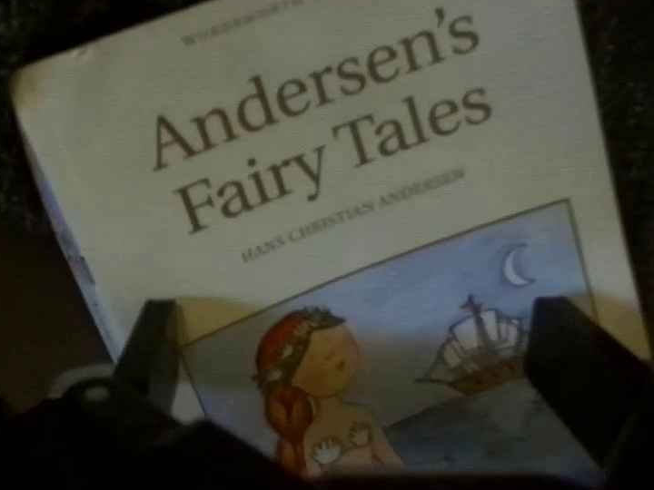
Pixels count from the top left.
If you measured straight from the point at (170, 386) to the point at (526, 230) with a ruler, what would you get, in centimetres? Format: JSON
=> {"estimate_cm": 9.9}
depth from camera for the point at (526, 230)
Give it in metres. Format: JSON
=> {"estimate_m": 0.181}
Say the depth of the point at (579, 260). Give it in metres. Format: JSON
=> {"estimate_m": 0.188}
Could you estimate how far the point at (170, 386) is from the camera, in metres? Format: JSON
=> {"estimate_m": 0.152}
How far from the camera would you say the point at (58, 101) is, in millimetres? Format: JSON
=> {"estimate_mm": 131}
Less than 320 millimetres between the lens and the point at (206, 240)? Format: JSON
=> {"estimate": true}
